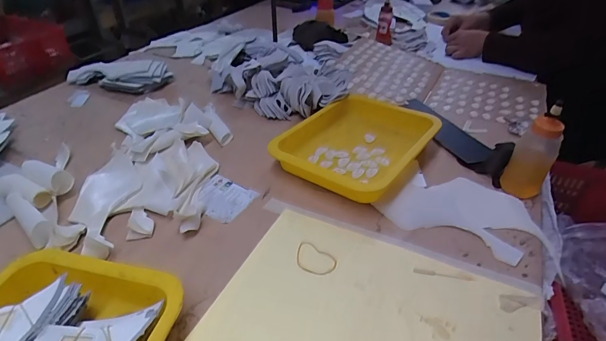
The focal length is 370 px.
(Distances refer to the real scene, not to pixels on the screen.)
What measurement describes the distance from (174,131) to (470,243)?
0.476m

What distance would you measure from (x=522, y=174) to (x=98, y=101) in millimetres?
770

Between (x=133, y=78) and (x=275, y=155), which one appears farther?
(x=133, y=78)

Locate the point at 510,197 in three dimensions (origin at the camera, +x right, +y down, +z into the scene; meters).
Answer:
(0.291, 0.037, 0.518)

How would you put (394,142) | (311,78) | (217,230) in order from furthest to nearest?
(311,78), (394,142), (217,230)

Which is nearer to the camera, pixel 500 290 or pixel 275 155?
pixel 500 290

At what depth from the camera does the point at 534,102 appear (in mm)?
820

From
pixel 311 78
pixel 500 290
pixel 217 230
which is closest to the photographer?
pixel 500 290

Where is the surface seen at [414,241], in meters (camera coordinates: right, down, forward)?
(0.139, 0.088, 0.459)

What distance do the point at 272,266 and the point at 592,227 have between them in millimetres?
783

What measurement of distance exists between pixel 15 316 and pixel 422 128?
57.1 cm

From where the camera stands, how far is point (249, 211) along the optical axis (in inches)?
19.95

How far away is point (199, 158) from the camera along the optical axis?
583 mm

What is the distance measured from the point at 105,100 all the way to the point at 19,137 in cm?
16.5

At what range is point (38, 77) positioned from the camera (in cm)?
164.9

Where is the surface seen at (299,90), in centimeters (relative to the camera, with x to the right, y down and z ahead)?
(-0.6, -14.7, 68.1)

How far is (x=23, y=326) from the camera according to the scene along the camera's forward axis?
0.324 meters

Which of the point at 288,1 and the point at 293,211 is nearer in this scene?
the point at 293,211

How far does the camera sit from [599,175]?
96.3cm

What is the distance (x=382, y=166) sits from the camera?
0.574 m

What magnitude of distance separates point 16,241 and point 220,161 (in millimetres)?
278

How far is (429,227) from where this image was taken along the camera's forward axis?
0.482m

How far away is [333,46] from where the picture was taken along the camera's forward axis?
1.021 metres
